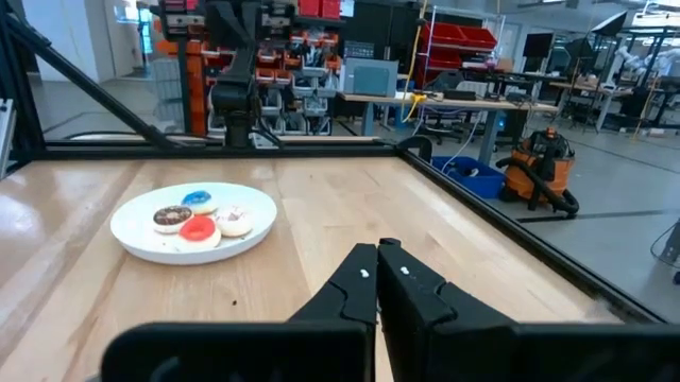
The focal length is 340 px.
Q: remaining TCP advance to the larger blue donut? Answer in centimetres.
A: 35
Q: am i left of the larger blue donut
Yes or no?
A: No.
